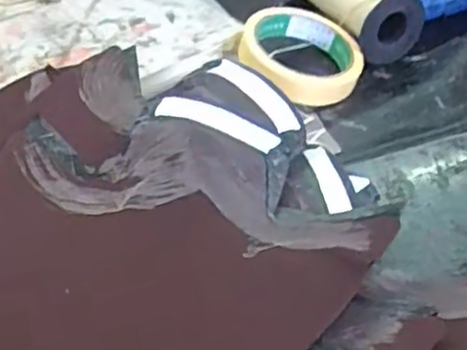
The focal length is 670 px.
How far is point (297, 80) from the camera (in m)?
0.498
